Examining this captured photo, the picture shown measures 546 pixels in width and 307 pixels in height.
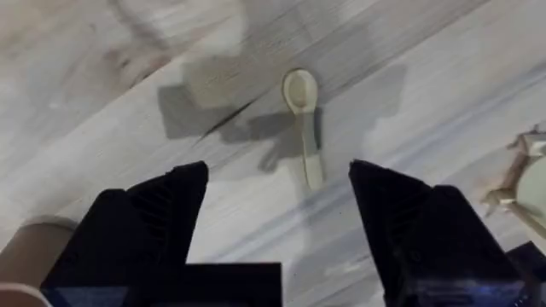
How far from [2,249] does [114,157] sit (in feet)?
0.463

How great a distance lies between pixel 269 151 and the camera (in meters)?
0.260

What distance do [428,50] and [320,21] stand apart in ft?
0.294

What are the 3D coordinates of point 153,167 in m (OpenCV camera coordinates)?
(-0.099, 0.015, 0.251)

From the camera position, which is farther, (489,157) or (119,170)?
(489,157)

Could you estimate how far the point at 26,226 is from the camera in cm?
26.0

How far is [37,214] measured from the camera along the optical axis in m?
0.257

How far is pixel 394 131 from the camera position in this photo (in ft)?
0.886

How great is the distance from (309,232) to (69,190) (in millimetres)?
216

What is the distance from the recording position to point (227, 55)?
0.708 feet

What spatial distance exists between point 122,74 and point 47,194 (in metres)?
0.124

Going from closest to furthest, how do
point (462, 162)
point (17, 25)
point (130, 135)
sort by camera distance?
point (17, 25), point (130, 135), point (462, 162)

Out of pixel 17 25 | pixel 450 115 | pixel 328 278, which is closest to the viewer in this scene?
pixel 17 25

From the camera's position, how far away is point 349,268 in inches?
14.02

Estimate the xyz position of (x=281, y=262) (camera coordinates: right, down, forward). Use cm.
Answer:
(0.6, 12.1, 33.4)

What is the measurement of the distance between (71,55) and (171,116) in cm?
7.2

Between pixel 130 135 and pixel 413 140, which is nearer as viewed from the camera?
pixel 130 135

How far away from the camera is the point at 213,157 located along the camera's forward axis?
25.5 centimetres

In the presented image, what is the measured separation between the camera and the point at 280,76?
0.229m

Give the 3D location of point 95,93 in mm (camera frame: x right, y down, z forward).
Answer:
(-125, -38, 215)

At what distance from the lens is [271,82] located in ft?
0.756

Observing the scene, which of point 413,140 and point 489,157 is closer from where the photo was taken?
point 413,140

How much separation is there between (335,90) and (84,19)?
0.176m
